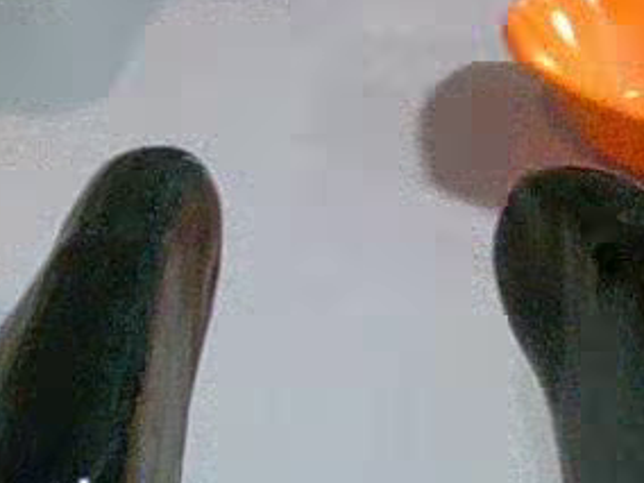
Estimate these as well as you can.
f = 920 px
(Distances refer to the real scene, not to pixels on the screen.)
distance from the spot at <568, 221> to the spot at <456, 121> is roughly 0.373 m
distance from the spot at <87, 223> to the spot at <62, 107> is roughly 0.401 m
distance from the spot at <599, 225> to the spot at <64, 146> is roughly 0.376 m
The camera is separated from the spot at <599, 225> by 0.084 m.
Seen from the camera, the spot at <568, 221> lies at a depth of 0.088 m.
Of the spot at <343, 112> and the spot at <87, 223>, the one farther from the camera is the spot at <343, 112>.
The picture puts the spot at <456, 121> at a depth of 0.454 m.
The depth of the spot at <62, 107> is 0.461 m.
